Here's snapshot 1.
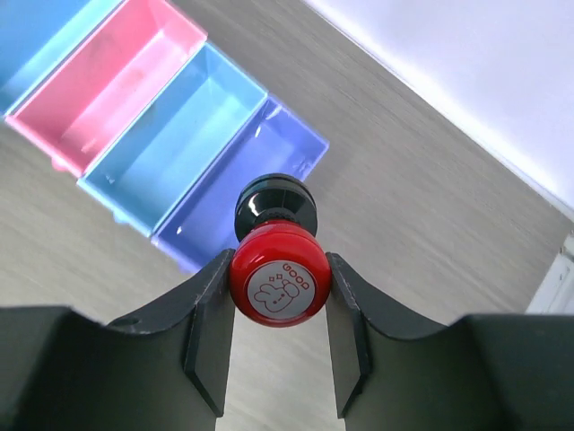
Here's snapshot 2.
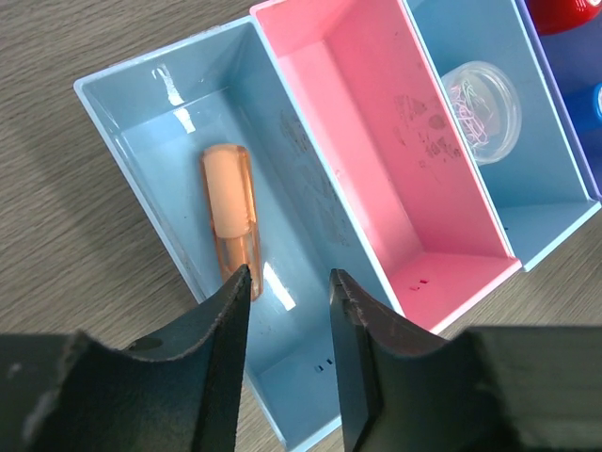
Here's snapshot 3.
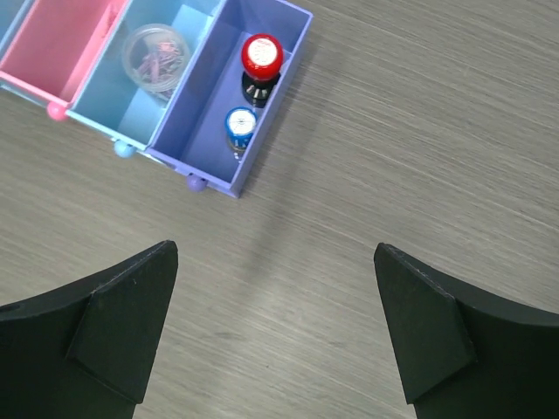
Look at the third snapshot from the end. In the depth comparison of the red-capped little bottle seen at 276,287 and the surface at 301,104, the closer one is the red-capped little bottle seen at 276,287.
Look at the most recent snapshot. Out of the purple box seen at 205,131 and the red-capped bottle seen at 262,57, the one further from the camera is the purple box.
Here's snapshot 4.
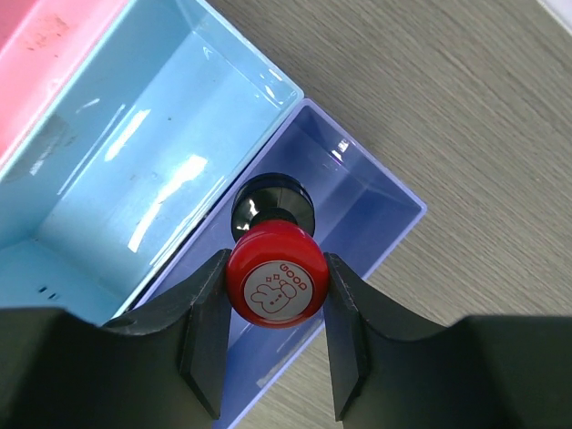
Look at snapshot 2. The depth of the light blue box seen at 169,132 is 20.3 cm.
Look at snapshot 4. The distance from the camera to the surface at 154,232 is 22.1 cm.
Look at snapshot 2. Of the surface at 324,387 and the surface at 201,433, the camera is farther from the surface at 324,387.
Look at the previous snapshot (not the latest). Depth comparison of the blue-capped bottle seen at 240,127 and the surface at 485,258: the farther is the surface at 485,258.
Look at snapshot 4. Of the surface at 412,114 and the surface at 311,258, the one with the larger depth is the surface at 412,114.
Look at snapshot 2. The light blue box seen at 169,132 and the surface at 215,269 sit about 8.1 cm from each other.
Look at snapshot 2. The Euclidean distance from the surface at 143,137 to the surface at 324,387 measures 15.9 cm.
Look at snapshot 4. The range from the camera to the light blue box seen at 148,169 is 21.3 cm.
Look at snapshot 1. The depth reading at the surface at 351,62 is 41.4 cm.
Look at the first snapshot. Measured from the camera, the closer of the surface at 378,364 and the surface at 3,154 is the surface at 378,364.
